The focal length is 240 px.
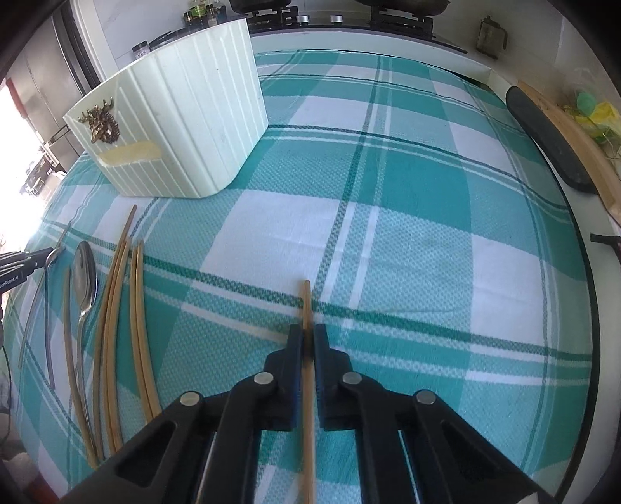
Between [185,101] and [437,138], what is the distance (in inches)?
9.02

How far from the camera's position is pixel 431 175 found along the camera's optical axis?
0.555ft

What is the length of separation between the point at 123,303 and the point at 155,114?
13.7cm

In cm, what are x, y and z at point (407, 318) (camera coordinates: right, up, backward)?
(5.7, -2.8, -12.4)

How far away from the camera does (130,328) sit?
134 mm

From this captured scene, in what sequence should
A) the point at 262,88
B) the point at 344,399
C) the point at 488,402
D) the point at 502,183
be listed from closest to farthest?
the point at 344,399 < the point at 488,402 < the point at 502,183 < the point at 262,88

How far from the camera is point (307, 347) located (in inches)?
4.72

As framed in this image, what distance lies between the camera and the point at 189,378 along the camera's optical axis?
0.391 feet

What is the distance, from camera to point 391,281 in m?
0.135

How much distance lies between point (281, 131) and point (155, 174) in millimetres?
128

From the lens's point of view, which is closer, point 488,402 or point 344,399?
point 344,399

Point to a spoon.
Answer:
(84, 279)

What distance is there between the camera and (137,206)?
187mm

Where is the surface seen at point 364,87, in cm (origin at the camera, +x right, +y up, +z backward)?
(8.1, 25.1, -25.3)

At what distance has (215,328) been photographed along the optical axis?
5.20 inches

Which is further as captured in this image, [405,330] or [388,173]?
[388,173]

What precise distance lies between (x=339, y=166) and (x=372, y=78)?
24.4 centimetres

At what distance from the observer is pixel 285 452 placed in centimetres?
9.8

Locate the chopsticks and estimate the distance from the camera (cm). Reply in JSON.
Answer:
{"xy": [116, 310], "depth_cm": 13.8}
